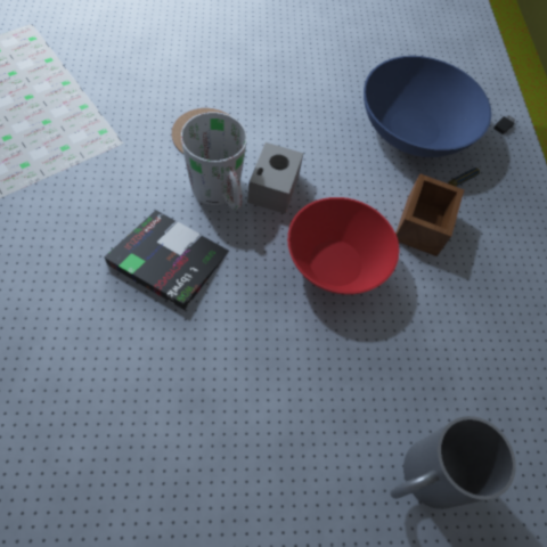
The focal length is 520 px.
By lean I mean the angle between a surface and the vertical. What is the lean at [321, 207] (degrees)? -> ~25°
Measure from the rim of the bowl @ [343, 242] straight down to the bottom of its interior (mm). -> ~49 mm
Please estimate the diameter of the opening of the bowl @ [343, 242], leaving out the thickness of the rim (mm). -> ~132 mm
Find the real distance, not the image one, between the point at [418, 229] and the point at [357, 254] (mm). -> ~84 mm
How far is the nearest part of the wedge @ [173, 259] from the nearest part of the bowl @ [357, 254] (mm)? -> ~84 mm
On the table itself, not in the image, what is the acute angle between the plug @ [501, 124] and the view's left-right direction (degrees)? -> ~46°
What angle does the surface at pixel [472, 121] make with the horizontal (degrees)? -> ~55°
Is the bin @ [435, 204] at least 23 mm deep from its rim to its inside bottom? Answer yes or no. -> yes
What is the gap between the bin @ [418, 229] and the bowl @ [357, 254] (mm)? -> ~22 mm
